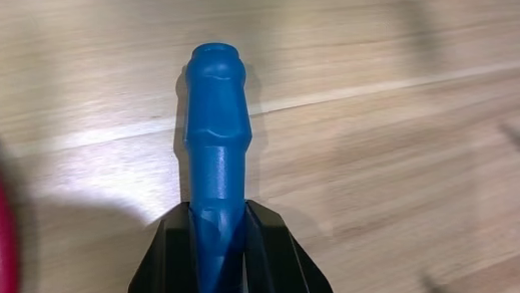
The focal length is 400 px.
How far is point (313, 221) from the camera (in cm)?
15.8
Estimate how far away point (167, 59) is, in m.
0.143
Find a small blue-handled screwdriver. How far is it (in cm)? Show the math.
Location: (218, 154)
Endpoints: (190, 191), (243, 191)
Span in the image = 243 − 190 = 53 px
Real span ≈ 1.6 cm
Distance = focal length × real span ÷ span in the image = 400 × 1.6 ÷ 53 = 12.1 cm
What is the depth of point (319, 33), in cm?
15.7
